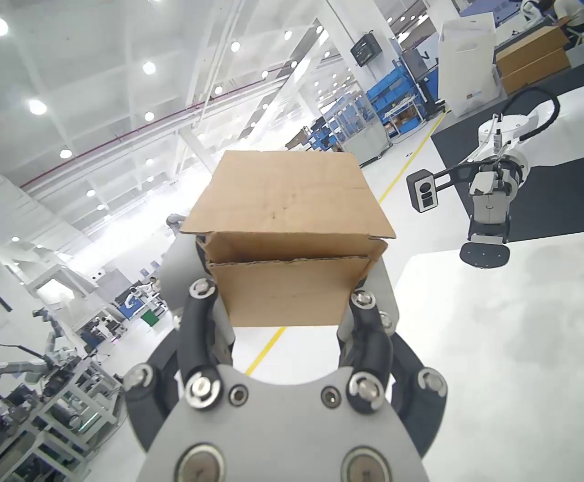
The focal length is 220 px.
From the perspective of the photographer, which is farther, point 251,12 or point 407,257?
point 251,12

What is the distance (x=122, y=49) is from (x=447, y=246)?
6.078 meters

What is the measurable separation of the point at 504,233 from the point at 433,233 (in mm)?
1879

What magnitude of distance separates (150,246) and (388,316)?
8.010m

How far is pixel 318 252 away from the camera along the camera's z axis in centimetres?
9.1

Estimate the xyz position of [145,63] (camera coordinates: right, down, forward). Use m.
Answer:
(-2.965, -3.819, 4.318)

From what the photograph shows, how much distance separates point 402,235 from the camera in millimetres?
2132

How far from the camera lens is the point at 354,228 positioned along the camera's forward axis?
8.5 centimetres

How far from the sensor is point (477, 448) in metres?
0.283

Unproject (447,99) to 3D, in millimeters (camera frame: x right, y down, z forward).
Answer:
(723, -644, 914)

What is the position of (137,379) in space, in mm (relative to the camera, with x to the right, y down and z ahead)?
(-49, 45, 69)

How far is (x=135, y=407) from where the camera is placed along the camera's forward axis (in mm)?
64

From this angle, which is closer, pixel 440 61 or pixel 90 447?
pixel 440 61

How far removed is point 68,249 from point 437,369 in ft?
29.944

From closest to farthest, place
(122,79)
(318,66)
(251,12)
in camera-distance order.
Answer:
(122,79) → (251,12) → (318,66)

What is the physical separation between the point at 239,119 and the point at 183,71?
7.460ft

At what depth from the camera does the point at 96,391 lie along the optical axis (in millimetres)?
2891

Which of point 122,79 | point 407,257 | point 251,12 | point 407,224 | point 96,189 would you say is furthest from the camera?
point 96,189

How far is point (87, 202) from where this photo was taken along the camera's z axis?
617.2 cm

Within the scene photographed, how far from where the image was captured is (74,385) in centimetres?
244.1

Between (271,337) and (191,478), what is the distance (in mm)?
2247

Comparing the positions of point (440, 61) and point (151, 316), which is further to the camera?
point (151, 316)

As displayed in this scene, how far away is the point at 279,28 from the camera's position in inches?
223.40
